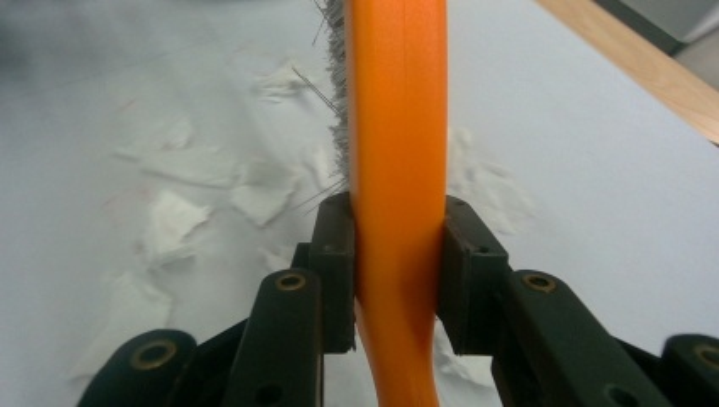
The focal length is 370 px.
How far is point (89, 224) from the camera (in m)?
0.22
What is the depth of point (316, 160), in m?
0.25
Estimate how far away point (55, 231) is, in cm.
21.3
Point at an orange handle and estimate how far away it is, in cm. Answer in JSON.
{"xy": [395, 29], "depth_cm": 7.9}
